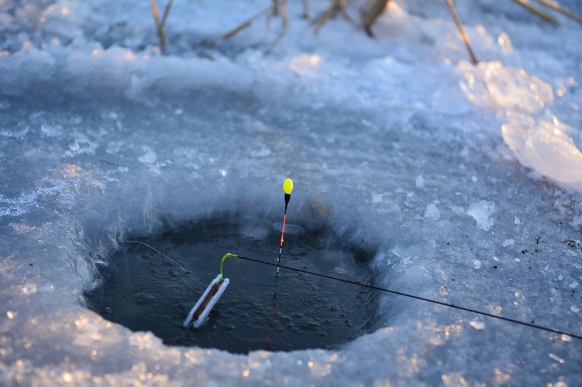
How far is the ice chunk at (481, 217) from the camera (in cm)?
266.6
